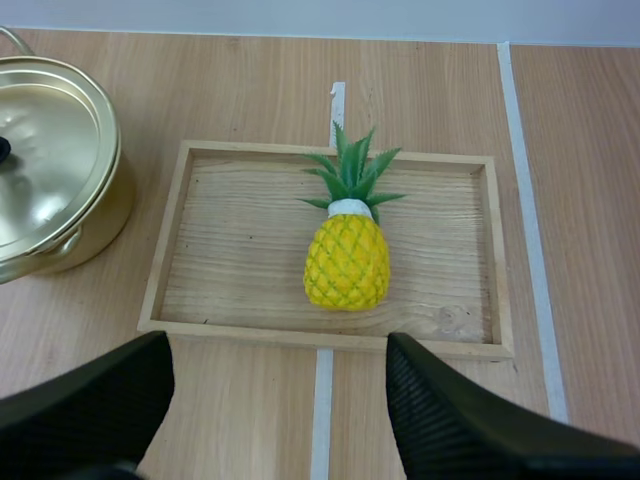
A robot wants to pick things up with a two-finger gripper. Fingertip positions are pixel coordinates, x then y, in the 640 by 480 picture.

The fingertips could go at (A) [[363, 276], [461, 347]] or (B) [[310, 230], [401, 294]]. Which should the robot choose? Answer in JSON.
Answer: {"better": "B", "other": "finger_hits_object"}

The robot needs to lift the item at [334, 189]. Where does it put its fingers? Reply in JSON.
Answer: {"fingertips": [[308, 232], [393, 241]]}

